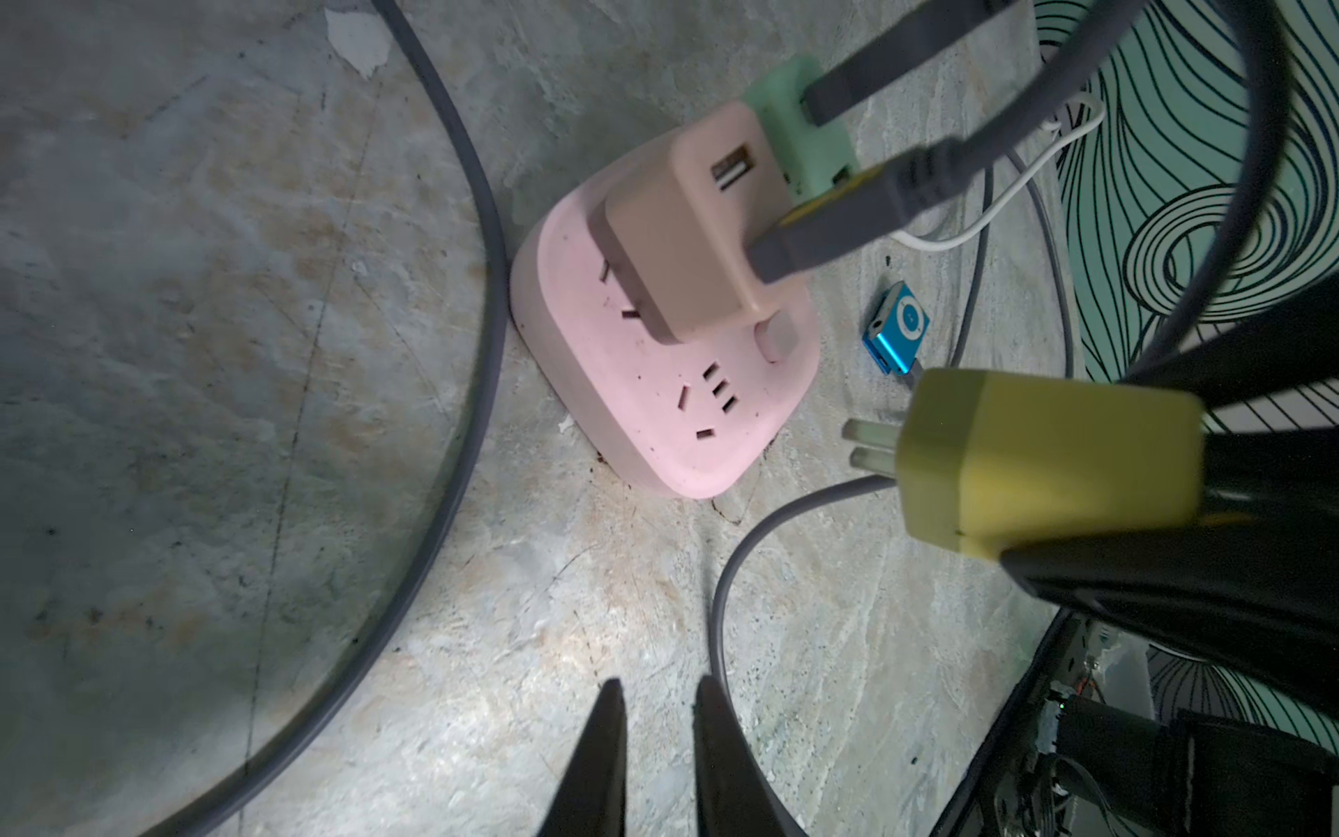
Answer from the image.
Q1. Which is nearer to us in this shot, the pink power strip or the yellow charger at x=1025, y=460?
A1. yellow charger

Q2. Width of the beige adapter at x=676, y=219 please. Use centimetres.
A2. 5.1

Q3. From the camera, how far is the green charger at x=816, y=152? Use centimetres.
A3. 11.1

